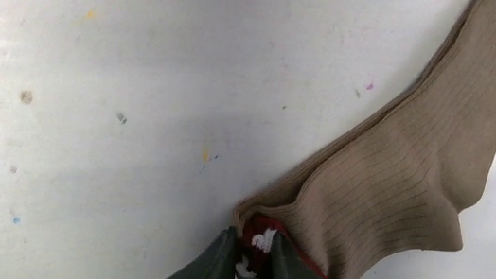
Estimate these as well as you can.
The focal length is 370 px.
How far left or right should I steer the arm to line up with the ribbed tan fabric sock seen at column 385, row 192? About 6.4 centimetres to the right.
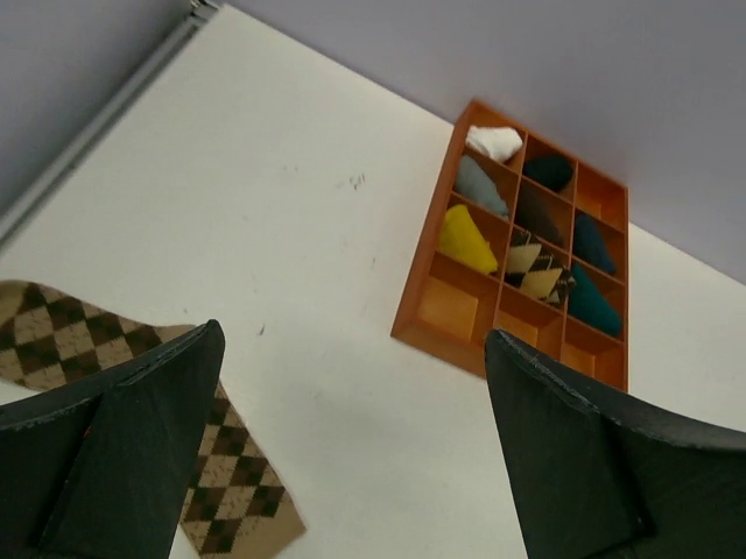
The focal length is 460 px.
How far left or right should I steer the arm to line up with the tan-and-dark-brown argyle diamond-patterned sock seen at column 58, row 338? About 24.3 centimetres to the left.
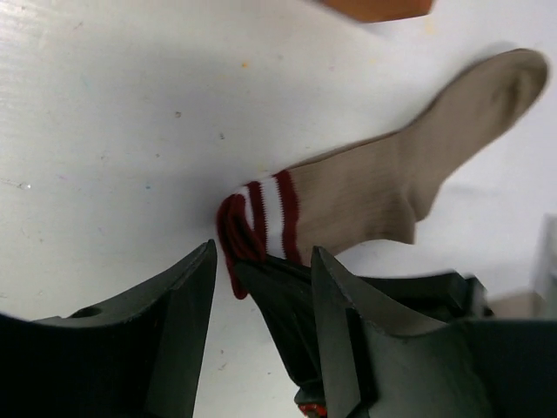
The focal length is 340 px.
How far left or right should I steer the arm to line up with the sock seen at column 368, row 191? About 7.4 centimetres to the right.
